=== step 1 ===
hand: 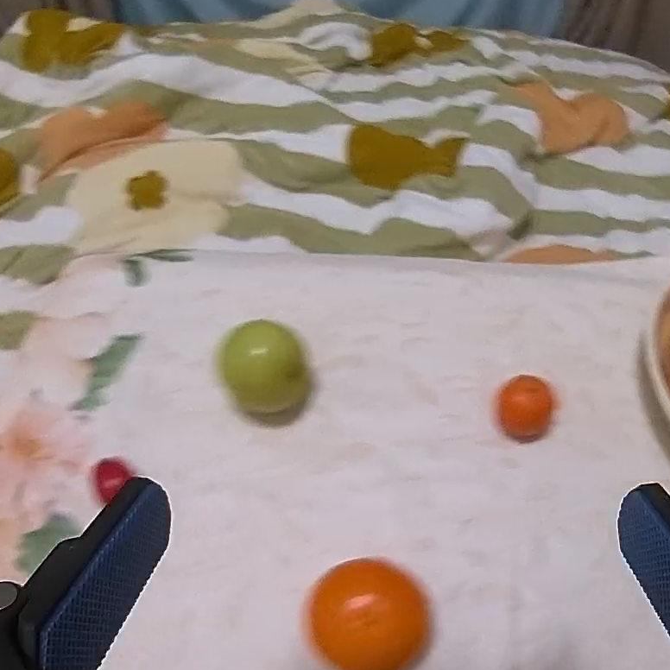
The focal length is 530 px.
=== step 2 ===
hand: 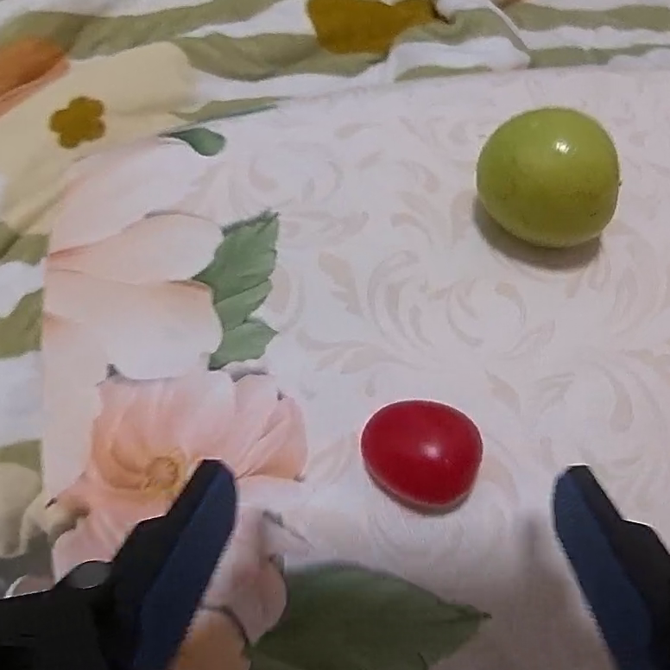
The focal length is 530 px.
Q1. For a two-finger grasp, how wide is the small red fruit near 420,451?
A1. Around 3 cm, I'd say.

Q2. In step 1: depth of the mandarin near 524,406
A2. 29 cm.

